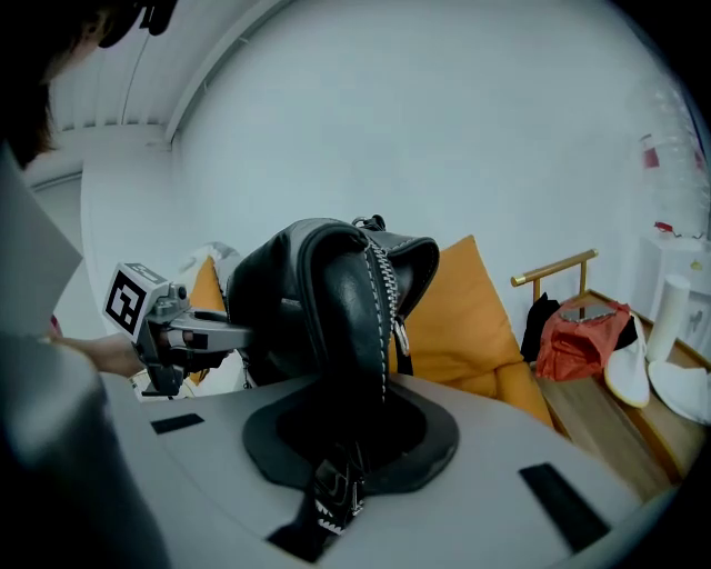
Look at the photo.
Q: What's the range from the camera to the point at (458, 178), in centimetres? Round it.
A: 42
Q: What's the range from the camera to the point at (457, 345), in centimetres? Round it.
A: 38
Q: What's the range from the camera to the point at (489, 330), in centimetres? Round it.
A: 36
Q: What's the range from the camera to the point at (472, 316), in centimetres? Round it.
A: 39
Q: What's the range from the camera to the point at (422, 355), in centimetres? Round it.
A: 42
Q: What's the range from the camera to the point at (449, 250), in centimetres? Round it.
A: 48
